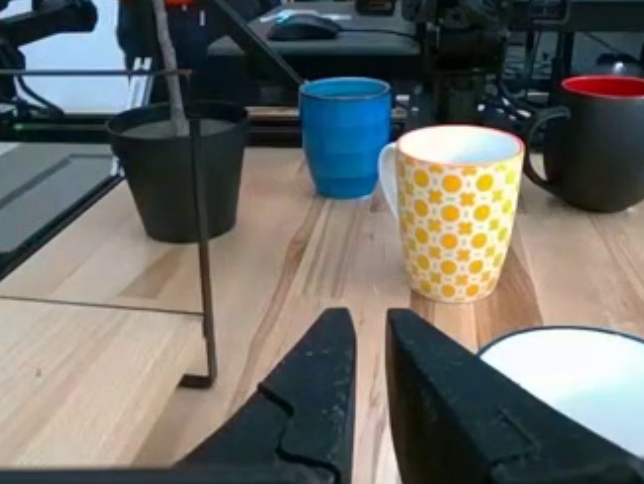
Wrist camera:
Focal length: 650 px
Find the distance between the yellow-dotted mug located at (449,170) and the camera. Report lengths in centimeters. 39.9 cm
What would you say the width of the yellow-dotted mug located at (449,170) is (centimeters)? 7.8 cm
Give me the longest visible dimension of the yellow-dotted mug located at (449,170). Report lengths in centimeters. 12.4 cm
